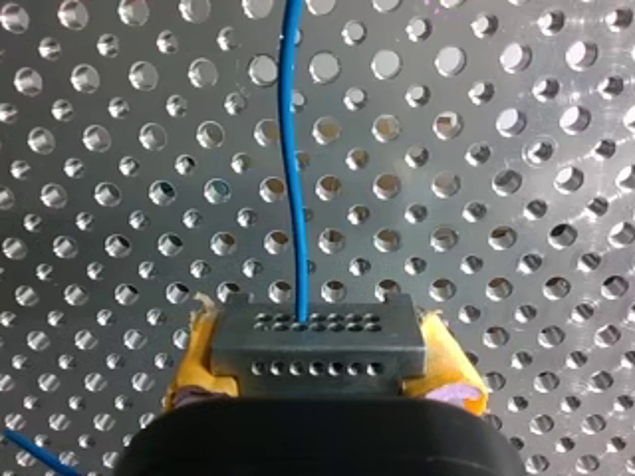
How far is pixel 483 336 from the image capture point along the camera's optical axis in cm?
22.7

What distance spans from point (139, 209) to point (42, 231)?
0.039m

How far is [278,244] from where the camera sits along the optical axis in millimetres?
222

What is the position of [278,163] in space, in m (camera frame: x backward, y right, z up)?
(-0.207, -0.013, 0.026)

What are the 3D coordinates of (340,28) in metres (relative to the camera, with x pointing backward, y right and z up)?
(-0.191, 0.007, 0.066)

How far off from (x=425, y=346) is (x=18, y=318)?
0.611 ft

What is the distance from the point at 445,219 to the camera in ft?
0.692

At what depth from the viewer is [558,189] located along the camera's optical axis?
20.5cm

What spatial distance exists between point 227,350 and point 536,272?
141 millimetres

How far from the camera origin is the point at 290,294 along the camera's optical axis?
0.228 m

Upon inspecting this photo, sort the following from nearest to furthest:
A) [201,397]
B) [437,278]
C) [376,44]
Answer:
1. [201,397]
2. [376,44]
3. [437,278]

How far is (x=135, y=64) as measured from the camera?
0.198m

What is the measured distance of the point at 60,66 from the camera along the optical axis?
0.200 m

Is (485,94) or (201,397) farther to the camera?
(485,94)

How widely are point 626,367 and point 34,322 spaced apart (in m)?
0.230

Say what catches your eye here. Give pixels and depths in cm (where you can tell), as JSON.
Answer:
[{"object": "grey connector block", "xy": [318, 344], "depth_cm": 11.4}, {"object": "blue cable", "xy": [294, 199]}]

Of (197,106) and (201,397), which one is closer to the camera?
(201,397)

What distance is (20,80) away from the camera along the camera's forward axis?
0.203m
